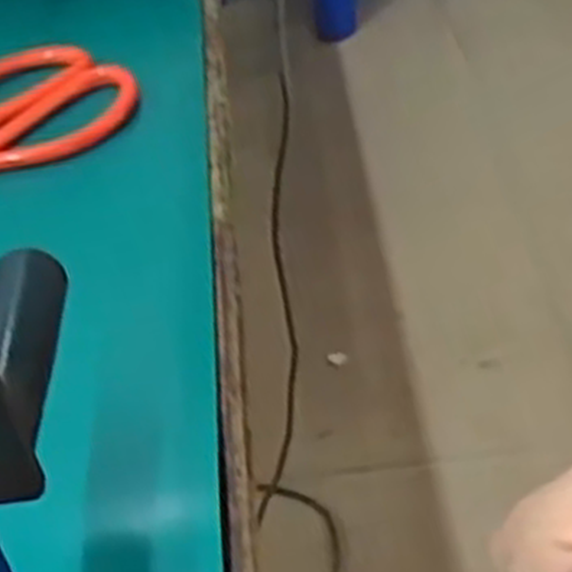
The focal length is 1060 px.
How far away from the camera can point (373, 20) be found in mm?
1861

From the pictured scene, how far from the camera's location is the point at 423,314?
1394 mm

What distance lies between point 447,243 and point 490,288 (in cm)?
11.7

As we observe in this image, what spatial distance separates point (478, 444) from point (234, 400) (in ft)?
3.110

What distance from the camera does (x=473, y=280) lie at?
1473 mm

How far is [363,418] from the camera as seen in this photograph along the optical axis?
4.065ft

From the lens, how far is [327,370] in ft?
4.278

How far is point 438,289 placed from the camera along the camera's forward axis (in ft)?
4.764

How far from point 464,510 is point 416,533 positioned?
0.196 feet

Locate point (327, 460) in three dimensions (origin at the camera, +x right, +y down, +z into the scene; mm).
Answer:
(47, 198, 1198)

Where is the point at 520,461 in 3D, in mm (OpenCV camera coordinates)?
(259, 195, 1181)

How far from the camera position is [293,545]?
103.5cm

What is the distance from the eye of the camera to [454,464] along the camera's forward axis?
1187 millimetres

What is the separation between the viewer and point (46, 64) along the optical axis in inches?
17.19

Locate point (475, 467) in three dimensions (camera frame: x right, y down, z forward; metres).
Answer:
(0.210, 0.202, 1.182)
